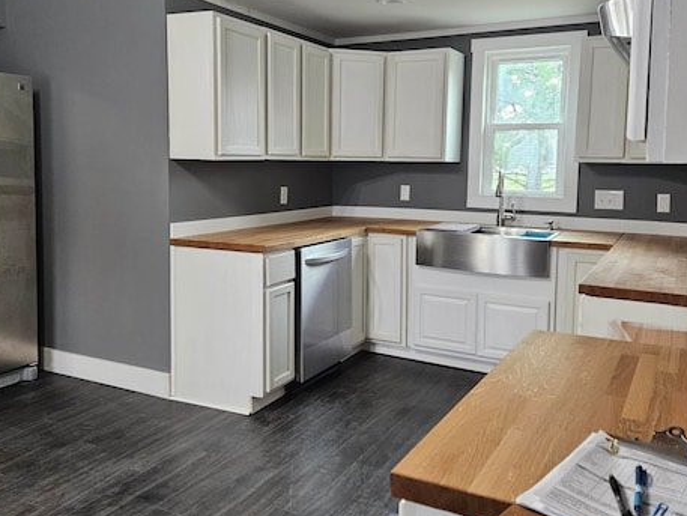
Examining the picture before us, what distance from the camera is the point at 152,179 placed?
3434 millimetres

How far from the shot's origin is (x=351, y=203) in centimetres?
490

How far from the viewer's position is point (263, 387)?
3265 millimetres

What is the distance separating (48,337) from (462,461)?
3.60 m

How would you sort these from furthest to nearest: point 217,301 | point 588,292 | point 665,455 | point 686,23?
point 217,301, point 588,292, point 665,455, point 686,23

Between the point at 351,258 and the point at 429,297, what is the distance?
55 cm

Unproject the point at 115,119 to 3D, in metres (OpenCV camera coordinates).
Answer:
(-1.27, -0.77, 3.52)

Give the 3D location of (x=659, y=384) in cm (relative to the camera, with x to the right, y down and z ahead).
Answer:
(68, 27, 136)

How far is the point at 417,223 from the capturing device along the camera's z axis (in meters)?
4.39

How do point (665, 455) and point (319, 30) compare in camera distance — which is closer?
point (665, 455)

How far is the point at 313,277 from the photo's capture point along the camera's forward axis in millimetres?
3566

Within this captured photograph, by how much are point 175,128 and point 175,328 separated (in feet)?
3.54

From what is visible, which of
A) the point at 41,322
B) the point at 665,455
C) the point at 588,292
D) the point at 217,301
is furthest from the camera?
the point at 41,322

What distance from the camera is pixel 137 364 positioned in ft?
12.0

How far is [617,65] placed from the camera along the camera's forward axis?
346cm

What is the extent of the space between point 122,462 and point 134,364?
3.06 ft

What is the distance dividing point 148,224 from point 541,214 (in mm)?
2504

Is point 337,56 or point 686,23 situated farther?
point 337,56

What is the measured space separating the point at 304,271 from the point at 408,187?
1494 mm

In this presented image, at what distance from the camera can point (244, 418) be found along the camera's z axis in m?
3.27

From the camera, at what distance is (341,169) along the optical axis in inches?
193

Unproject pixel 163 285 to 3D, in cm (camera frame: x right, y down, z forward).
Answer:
(-98, 14, 350)

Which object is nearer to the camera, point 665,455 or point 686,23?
point 686,23
